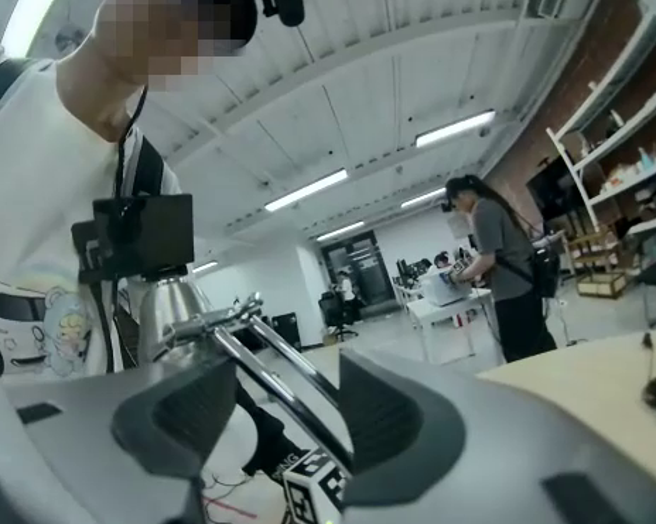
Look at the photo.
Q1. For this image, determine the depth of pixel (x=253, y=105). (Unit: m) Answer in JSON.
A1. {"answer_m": 1.46}

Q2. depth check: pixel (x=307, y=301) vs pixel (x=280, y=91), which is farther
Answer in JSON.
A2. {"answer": "pixel (x=307, y=301)"}

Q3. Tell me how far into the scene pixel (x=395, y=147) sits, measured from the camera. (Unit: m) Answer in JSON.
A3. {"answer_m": 3.05}

